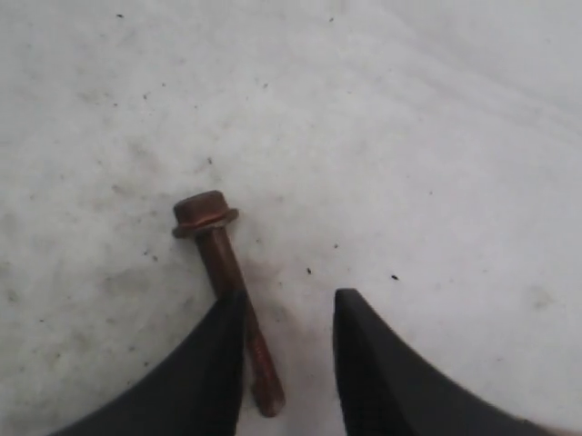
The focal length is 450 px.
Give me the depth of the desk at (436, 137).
15.1cm.
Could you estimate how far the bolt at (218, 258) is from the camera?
13.5cm.
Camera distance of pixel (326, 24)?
14.2cm.
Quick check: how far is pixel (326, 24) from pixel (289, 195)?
5.6cm.
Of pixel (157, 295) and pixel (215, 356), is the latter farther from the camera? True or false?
False.
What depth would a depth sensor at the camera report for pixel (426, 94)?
15.0cm.
